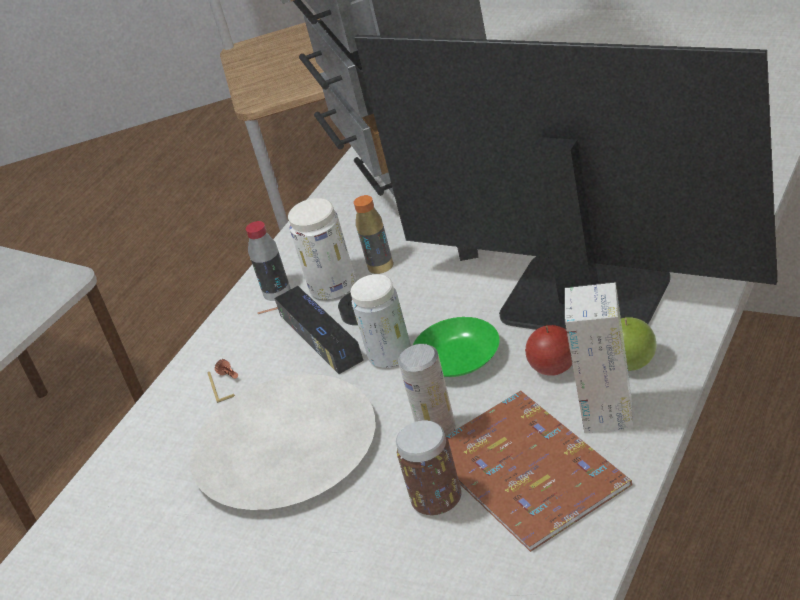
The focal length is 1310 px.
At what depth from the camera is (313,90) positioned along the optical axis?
3259mm

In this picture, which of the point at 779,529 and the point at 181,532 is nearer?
the point at 181,532

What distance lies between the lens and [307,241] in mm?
1988

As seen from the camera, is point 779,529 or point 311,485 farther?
point 779,529

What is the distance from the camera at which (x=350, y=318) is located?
1990 mm

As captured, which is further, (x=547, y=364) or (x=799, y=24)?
(x=799, y=24)

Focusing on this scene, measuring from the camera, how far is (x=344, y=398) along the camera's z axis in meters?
1.847

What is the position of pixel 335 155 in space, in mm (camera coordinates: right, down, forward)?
(-192, -430, 3908)

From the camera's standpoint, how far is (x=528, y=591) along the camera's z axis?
1.527 m

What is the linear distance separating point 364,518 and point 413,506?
0.219 ft

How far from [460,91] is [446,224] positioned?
0.242 meters

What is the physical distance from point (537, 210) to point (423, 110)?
21.4 cm

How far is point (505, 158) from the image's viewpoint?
1.827 metres

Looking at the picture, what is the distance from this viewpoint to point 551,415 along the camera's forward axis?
173.8cm

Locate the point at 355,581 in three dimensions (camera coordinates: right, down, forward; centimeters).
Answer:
(-5.4, 34.2, 159.4)

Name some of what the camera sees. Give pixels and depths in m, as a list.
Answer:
- box [319,329]: 1.943 m
- bottle [266,261]: 2.044 m

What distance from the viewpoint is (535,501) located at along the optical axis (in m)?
1.622

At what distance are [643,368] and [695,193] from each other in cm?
24.8
